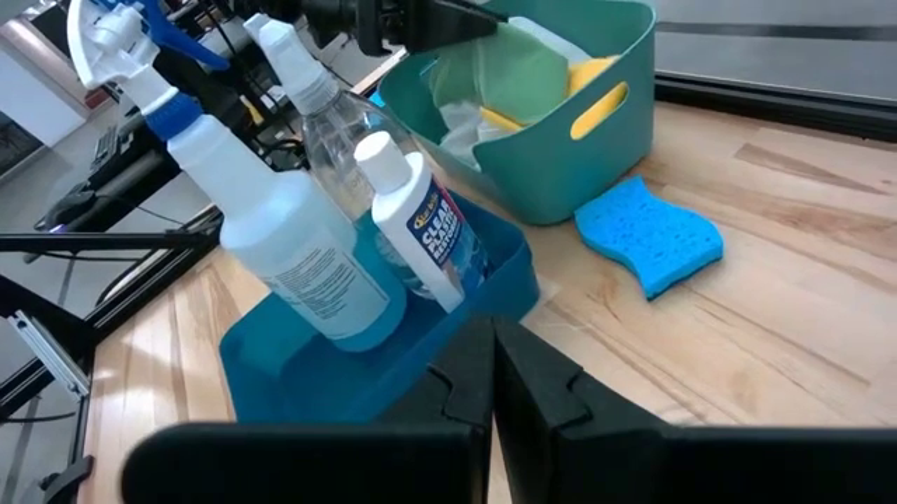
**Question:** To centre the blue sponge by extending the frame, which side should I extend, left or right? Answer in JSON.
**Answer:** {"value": "right"}

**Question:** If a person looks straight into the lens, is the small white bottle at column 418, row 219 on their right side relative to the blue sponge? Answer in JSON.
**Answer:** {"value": "yes"}

